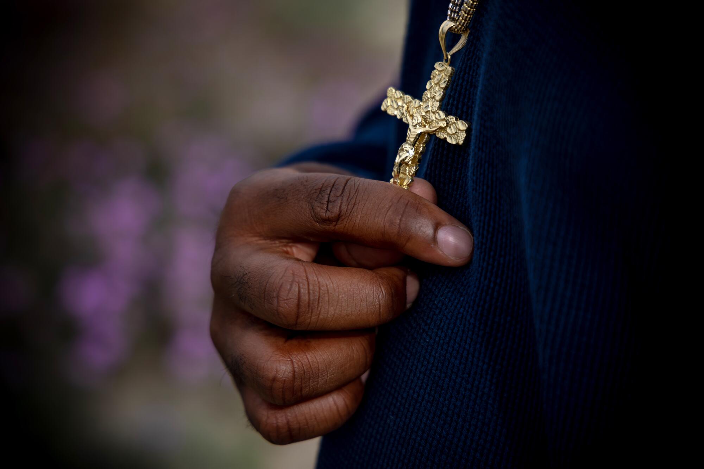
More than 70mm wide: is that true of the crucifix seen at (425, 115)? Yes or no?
No.
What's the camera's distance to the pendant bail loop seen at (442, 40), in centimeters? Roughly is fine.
Around 16cm.
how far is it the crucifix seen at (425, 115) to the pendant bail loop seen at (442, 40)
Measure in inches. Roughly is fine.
Around 1in.
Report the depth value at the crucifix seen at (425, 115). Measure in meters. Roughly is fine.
Around 0.17m.
